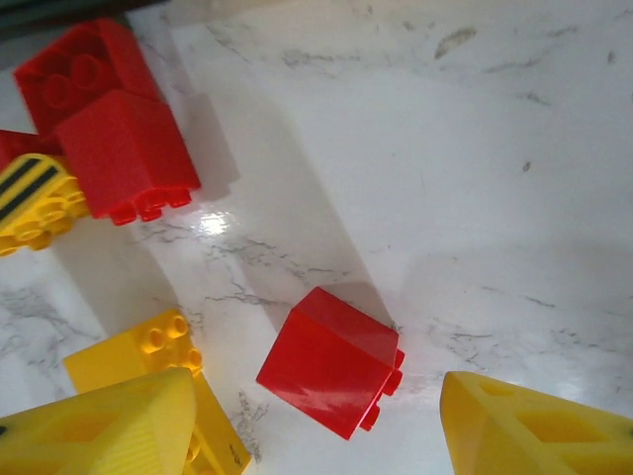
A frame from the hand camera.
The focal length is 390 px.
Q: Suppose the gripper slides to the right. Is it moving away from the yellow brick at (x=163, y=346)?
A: yes
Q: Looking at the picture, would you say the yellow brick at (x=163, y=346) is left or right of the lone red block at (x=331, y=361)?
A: left
